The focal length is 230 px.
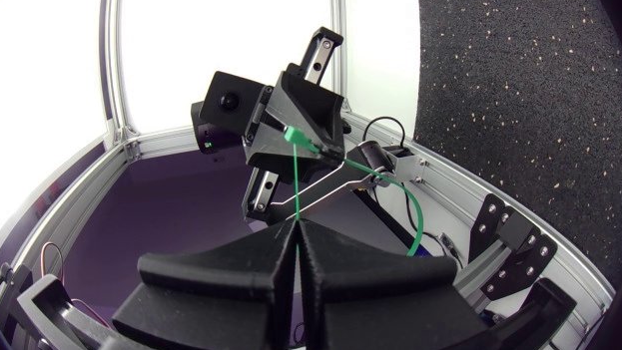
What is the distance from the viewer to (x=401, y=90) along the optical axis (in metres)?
0.48

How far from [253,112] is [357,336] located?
172 millimetres

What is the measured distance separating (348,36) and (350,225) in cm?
150.7

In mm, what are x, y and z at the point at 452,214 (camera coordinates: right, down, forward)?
(290, 85, 395)

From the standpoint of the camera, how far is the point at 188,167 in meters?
2.66

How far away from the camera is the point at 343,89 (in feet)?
2.38

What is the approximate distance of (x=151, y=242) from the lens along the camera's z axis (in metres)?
1.49

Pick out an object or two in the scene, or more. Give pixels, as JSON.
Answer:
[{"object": "strand", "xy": [297, 185]}]

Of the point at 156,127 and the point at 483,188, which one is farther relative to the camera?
the point at 156,127

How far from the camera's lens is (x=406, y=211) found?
1.788ft

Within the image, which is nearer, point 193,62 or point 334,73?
point 193,62

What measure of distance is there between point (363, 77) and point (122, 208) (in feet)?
8.40

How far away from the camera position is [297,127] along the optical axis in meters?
0.11

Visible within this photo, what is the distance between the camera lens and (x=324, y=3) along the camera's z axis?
0.60m

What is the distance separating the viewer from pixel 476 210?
30.6 cm

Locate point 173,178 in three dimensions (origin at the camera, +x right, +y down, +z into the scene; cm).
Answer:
(-166.8, 6.7, 239.9)

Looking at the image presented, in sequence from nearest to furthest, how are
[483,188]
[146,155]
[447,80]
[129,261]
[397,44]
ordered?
[483,188] < [447,80] < [397,44] < [146,155] < [129,261]

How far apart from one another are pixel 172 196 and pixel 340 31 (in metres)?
2.24
